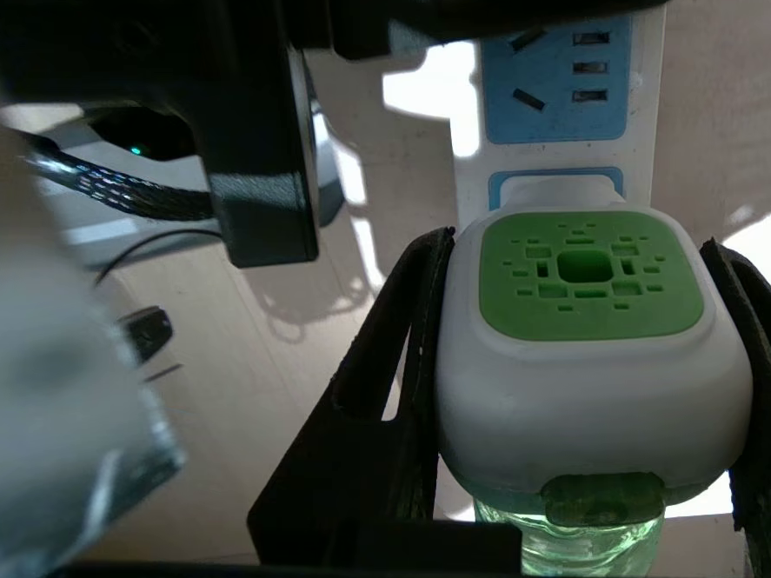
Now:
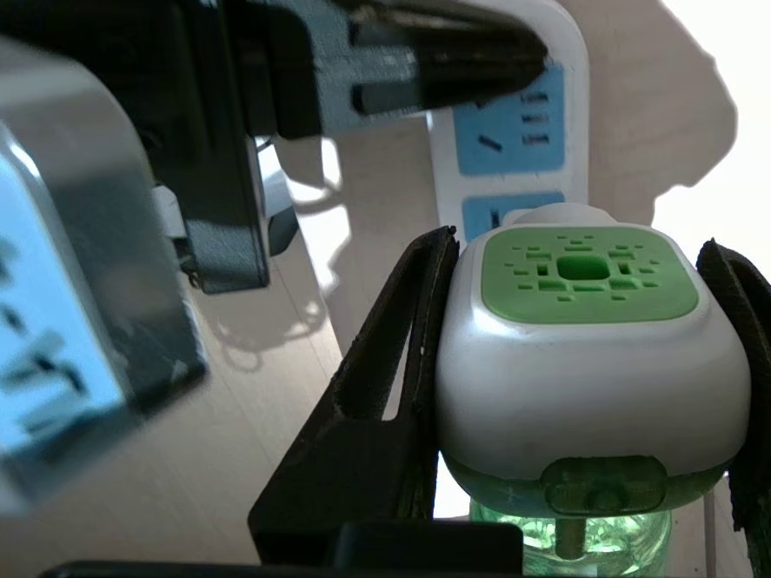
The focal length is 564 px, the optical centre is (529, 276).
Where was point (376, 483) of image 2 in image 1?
on the gripper
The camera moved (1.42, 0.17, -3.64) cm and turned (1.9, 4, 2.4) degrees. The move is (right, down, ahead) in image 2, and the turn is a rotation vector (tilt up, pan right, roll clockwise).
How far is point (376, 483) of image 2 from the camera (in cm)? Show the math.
In image 1: it moves with the camera, so can't triangulate
Estimated depth ≈ 6.5 cm
